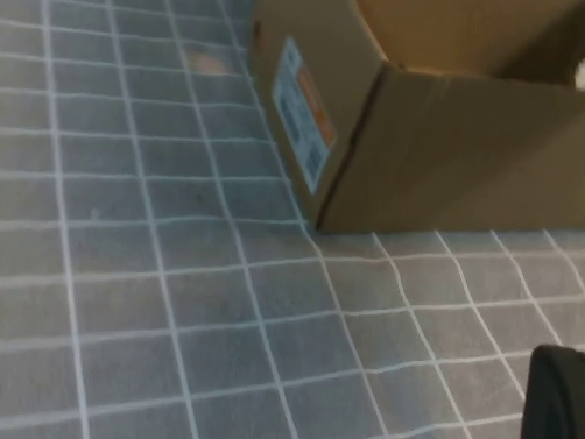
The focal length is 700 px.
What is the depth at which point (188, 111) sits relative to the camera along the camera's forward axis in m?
0.506

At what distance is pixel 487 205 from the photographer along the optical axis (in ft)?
1.562

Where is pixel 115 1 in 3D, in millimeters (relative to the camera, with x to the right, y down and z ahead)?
(-140, -173, 581)

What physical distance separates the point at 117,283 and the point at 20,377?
0.235 feet

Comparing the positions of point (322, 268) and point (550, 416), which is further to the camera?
point (322, 268)

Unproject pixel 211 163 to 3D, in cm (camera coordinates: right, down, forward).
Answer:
(-5.4, -3.7, 47.3)

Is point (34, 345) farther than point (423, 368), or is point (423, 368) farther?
point (423, 368)

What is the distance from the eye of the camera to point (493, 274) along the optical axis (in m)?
0.466

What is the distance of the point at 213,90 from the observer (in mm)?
533

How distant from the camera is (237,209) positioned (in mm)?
449

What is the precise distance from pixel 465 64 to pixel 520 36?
0.173 feet

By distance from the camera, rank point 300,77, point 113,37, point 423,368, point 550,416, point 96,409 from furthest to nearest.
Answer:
1. point 113,37
2. point 300,77
3. point 423,368
4. point 96,409
5. point 550,416

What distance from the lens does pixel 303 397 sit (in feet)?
1.188

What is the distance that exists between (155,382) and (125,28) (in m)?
0.314

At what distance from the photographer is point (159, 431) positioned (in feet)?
1.087

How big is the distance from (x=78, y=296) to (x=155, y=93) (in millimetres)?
189

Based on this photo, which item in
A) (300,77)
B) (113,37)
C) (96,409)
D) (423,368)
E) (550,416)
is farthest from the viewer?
(113,37)

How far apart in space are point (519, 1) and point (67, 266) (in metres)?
0.439

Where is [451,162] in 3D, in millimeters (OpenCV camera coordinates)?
(97, -35, 430)

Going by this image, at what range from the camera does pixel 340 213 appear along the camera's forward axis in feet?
1.450

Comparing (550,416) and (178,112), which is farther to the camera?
(178,112)

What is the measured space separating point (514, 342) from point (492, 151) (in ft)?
0.387

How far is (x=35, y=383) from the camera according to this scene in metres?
0.334
